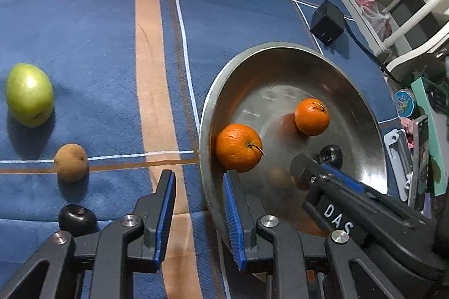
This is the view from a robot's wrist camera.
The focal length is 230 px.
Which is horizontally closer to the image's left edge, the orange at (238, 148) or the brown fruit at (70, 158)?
The brown fruit
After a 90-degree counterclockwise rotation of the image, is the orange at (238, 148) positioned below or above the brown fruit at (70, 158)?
Above
